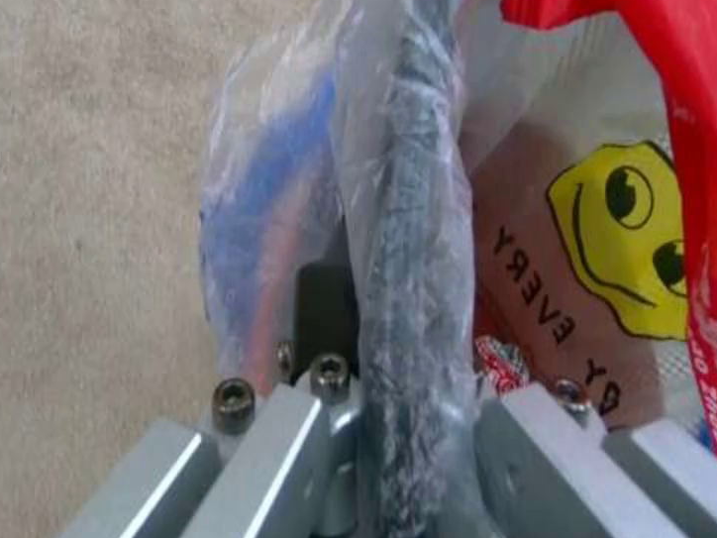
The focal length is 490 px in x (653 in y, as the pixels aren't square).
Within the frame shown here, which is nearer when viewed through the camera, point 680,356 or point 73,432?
point 680,356

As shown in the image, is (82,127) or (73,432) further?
(82,127)

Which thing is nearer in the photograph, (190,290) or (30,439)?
(30,439)

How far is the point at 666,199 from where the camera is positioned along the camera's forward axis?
0.201m

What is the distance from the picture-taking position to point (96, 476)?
0.397 metres

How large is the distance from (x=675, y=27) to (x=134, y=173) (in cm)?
48.9

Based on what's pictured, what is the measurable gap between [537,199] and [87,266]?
0.396 m

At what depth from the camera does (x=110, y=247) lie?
451mm

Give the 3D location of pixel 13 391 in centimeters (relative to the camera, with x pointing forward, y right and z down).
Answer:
(38.5, -28.9, 7.8)

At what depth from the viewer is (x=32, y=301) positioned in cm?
40.8

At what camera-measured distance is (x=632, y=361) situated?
8.76 inches

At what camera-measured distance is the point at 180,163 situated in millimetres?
508

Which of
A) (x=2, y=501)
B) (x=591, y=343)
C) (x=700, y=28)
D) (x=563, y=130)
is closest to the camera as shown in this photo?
(x=700, y=28)

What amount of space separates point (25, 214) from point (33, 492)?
185 mm

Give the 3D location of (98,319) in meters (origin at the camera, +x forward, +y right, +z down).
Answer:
(0.430, -0.240, 0.035)

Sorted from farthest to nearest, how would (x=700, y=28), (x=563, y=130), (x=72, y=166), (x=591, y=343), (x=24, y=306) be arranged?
1. (x=72, y=166)
2. (x=24, y=306)
3. (x=591, y=343)
4. (x=563, y=130)
5. (x=700, y=28)

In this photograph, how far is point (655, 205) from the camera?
20.4cm

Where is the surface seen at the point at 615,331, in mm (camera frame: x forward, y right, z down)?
(225, 113, 21)

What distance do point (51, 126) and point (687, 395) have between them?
521mm

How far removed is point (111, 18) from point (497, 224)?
478mm

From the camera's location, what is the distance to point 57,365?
15.97 inches

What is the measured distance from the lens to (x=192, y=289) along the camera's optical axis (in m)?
0.479

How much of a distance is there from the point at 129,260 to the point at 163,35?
21.3 centimetres
